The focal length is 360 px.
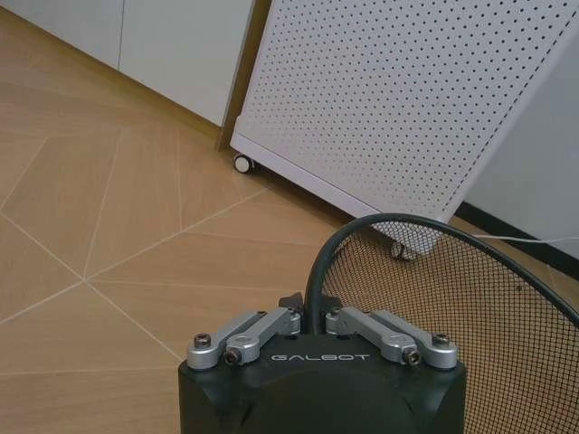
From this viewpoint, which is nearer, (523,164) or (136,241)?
(136,241)

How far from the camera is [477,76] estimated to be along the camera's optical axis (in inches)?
25.21

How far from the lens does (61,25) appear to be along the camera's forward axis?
3.663 ft

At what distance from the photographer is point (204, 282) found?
601 millimetres

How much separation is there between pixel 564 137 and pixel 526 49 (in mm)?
600

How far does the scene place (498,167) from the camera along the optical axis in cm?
114.3

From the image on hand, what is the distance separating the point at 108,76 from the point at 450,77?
103.8 cm

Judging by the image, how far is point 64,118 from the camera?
898mm

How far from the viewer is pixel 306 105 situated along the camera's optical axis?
0.808 metres

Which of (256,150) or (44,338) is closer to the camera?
(44,338)

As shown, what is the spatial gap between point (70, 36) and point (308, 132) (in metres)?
0.879

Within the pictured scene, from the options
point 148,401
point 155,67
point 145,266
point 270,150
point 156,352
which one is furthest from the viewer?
point 155,67

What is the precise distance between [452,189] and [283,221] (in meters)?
0.372

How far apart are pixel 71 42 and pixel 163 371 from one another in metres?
1.150

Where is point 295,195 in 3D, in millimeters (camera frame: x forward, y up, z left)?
(969, 69, -10)

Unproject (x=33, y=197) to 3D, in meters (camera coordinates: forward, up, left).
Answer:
(0.632, 0.042, 0.460)

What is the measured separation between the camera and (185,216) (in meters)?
0.734

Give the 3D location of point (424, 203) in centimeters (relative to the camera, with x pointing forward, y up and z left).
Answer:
(76.3, 3.7, -28.5)

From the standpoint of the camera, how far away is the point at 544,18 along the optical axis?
1.882 ft

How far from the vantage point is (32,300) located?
47.1 cm

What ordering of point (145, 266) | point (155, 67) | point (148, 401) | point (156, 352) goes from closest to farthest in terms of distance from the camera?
point (148, 401), point (156, 352), point (145, 266), point (155, 67)

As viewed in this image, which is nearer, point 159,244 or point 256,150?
point 159,244

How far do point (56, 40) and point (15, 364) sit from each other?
123.1cm
